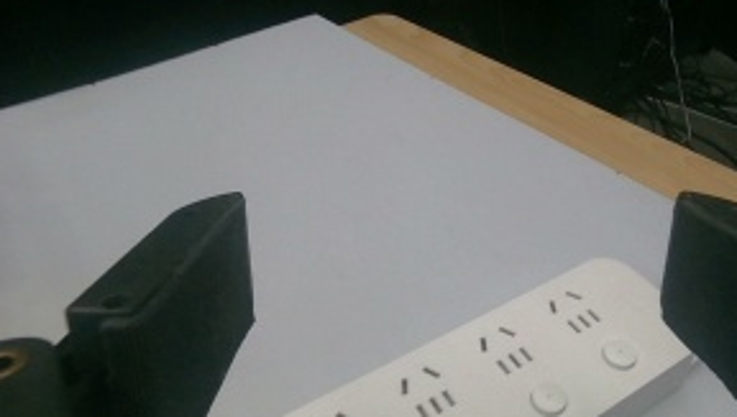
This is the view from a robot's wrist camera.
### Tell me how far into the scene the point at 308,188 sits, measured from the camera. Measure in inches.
15.6 in

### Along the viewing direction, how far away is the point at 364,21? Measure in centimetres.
66.9 cm

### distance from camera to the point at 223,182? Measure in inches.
16.0 in

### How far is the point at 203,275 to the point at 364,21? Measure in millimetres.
636 mm

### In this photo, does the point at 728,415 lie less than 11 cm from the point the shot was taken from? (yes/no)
no

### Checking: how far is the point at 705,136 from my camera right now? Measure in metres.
1.690 m

